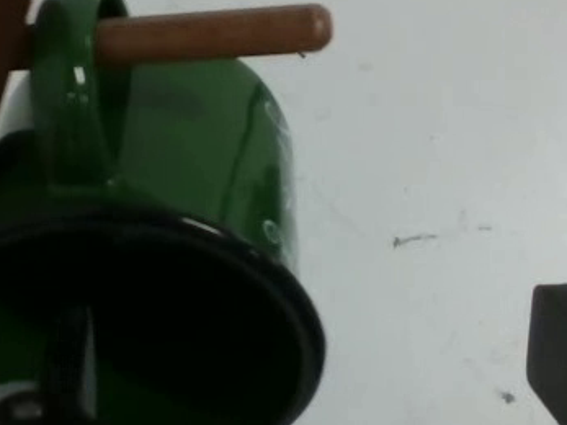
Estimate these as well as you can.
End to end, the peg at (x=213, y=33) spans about 4.4 cm.
